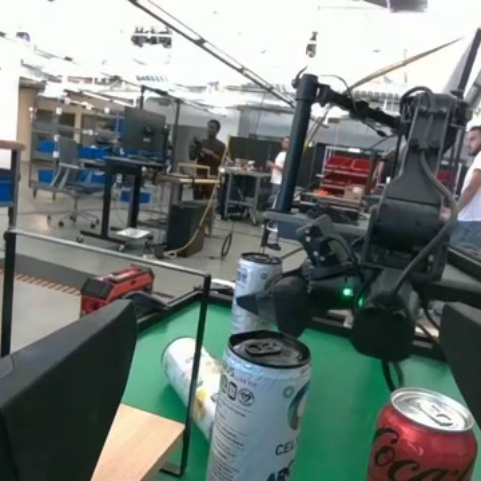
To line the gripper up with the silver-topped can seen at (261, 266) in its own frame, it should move 0.001 meters to the right and 0.150 meters down.
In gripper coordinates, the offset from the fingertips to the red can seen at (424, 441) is 0.096 meters to the right, 0.148 meters down and 0.111 meters forward.
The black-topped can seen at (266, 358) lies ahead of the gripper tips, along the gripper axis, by 0.126 meters.
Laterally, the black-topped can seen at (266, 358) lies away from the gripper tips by 0.001 meters to the left.
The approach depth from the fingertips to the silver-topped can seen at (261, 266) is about 0.395 meters.
